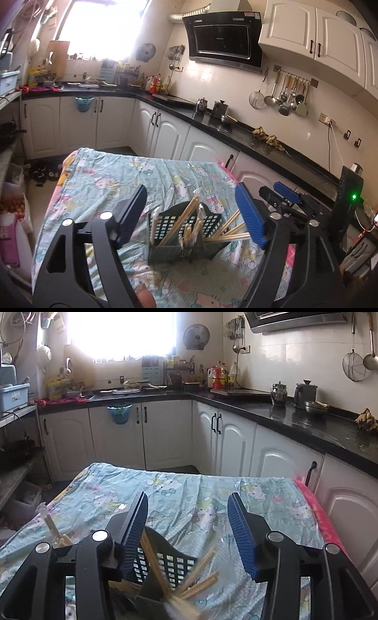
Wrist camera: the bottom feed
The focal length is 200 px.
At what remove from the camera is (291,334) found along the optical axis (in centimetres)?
106.7

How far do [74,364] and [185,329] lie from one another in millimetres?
1191

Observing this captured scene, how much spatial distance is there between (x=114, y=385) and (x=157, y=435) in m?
0.77

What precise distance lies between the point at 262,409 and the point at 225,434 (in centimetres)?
30.8

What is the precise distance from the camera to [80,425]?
1.36 m

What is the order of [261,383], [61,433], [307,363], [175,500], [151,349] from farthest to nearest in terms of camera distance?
[151,349], [261,383], [61,433], [307,363], [175,500]

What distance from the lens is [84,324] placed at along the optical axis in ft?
4.85

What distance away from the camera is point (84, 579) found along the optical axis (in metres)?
0.05

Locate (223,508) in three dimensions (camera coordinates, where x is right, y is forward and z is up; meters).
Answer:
(0.089, 0.517, -0.112)

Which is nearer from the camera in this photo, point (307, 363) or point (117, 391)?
point (307, 363)

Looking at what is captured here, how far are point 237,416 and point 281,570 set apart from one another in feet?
3.37

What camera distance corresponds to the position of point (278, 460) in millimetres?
767

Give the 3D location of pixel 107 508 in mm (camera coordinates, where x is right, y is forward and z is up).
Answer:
(-221, 514, -117)

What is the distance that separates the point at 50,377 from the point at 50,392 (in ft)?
0.53

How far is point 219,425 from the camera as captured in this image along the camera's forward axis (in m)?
1.24

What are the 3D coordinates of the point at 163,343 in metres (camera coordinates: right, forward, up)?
(-0.271, 1.818, 1.267)

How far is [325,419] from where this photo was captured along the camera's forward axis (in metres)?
0.79

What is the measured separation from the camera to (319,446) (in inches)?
21.26

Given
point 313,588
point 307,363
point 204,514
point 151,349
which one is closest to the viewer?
point 313,588

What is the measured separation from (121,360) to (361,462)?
6.731ft

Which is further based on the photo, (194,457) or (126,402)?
(194,457)

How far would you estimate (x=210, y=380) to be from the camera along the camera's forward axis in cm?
182.2
